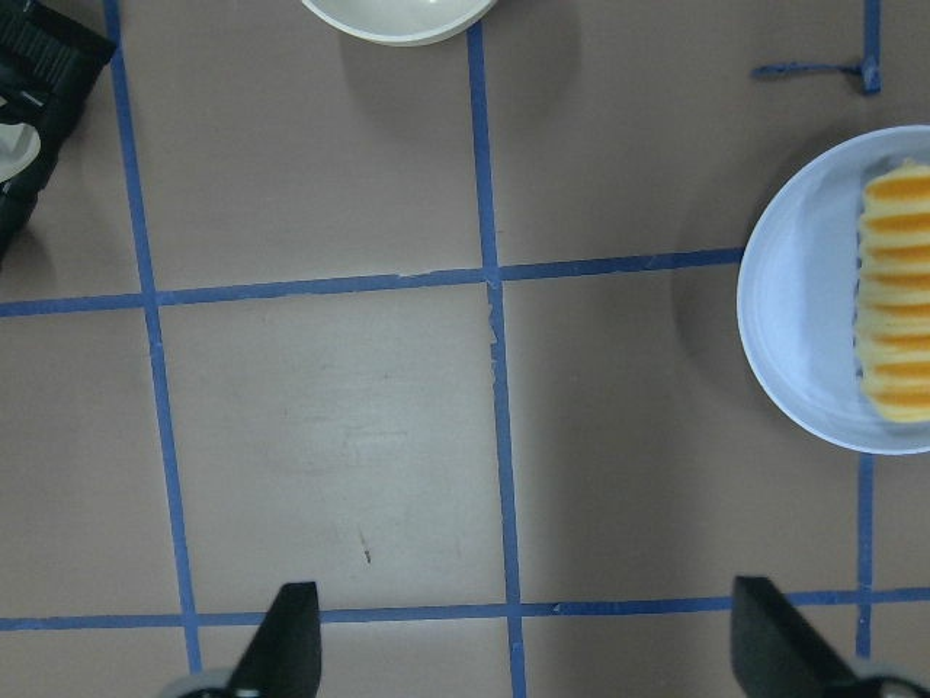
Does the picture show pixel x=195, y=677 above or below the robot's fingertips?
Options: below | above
below
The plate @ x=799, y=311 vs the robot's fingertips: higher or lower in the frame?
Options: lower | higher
higher
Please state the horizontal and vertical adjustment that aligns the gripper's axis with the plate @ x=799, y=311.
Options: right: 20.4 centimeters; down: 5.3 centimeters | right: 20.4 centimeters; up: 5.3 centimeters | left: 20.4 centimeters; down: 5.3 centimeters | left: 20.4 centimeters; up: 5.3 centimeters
right: 20.4 centimeters; up: 5.3 centimeters
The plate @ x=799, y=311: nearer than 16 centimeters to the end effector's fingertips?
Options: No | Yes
No
